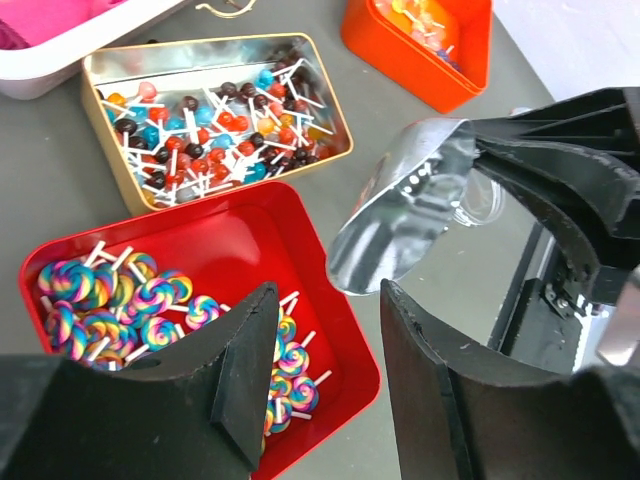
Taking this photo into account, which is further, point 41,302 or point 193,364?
point 41,302

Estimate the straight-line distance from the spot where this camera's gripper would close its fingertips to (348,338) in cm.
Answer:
18.0

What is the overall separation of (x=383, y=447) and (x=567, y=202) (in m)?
0.29

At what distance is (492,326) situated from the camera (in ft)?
1.57

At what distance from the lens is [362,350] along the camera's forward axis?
306 millimetres

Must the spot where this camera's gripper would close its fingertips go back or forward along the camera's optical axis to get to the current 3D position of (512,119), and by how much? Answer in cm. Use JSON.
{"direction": "forward", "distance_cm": 6.9}

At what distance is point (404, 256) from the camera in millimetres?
195

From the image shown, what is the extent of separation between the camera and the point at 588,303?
0.59 m

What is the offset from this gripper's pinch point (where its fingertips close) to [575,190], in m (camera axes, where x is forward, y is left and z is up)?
(0.015, -0.106, 0.040)

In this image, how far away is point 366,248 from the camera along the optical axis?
0.19 meters

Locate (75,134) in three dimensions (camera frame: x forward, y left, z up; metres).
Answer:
(0.284, 0.183, 0.078)

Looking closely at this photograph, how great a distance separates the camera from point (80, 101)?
29.0 cm

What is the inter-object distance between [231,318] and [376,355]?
300 mm

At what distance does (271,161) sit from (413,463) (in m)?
0.29

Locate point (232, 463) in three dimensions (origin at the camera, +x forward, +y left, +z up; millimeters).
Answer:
(84, 20, -48)

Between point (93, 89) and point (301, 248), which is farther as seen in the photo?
point (301, 248)

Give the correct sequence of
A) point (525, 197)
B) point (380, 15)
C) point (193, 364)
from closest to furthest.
point (193, 364) < point (525, 197) < point (380, 15)

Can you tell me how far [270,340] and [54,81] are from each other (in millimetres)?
251

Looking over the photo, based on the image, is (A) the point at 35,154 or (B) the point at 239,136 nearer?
(A) the point at 35,154

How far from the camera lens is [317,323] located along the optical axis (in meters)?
0.34

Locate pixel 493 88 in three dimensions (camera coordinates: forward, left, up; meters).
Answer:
(0.602, -0.261, 0.236)

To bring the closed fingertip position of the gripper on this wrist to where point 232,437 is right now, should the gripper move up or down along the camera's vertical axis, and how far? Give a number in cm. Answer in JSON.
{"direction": "down", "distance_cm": 2.3}

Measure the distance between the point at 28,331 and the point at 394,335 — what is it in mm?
248

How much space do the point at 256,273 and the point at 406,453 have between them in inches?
9.67

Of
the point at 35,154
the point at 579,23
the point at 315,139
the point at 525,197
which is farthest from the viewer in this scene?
the point at 579,23

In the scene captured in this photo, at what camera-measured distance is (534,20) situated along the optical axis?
25.76 inches

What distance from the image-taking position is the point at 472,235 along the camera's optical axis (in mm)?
495
